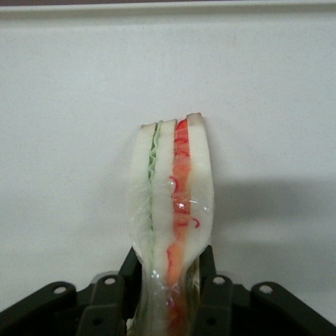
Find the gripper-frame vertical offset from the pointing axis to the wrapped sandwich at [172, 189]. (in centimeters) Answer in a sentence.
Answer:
Measured in the wrist cam image, the wrapped sandwich at [172, 189]'s vertical distance from the end effector's aim line is 4.7 centimeters up.
